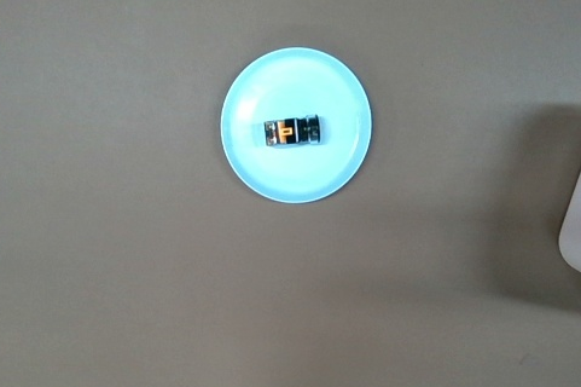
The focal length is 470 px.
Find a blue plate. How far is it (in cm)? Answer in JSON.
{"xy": [286, 84], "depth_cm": 57.6}
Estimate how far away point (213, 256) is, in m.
0.638
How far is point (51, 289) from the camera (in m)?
0.658
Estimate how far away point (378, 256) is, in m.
0.628
